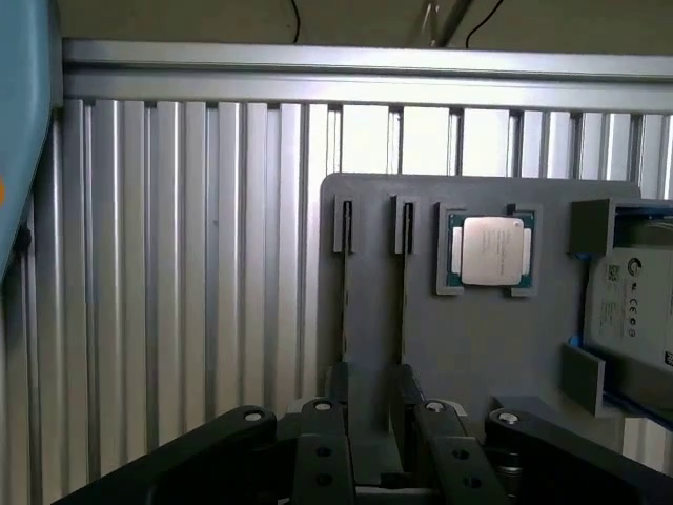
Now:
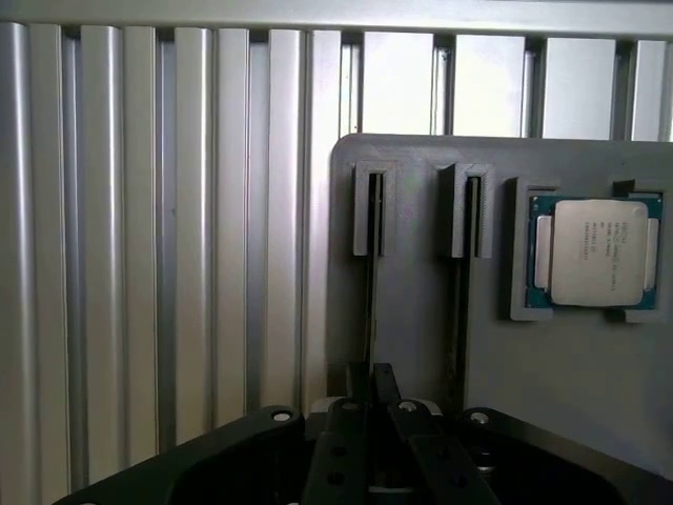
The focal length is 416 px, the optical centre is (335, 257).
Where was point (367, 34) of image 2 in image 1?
[345, 106]
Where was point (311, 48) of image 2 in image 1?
[308, 115]
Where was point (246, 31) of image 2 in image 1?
[265, 104]
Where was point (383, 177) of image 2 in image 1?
[351, 203]
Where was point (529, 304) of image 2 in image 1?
[448, 284]
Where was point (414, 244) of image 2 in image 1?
[375, 245]
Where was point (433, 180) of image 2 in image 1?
[387, 202]
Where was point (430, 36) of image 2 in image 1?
[386, 107]
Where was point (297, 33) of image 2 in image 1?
[298, 105]
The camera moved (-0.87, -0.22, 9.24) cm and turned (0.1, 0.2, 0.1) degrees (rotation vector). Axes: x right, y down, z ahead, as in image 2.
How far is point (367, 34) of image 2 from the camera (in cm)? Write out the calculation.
Same point in image 1: (345, 106)
Lens distortion: small
With the camera's turn undone = (345, 106) rotated by (-0.1, -0.2, -0.1) degrees = (343, 107)
Disparity in y = 107 - 34 = 73 px
Pixels from centre = 107 - 257 = -150 px
Depth = (focal length * move down - pixels from centre * move ahead) / disparity = (416 * (-0.22) - (-150) * 9.24) / 73 = (-91.52 - (-1386)) / 73 = 1294.48 / 73 = 17.7 cm
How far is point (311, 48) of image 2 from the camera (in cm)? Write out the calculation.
Same point in image 1: (308, 115)
Lens distortion: small
With the camera's turn undone = (308, 115) rotated by (-0.1, -0.2, -0.1) degrees = (306, 116)
Disparity in y = 116 - 48 = 68 px
Pixels from centre = 116 - 257 = -141 px
Depth = (focal length * move down - pixels from centre * move ahead) / disparity = (416 * (-0.22) - (-141) * 9.24) / 68 = (-91.52 - (-1302.84)) / 68 = 1211.32 / 68 = 17.8 cm
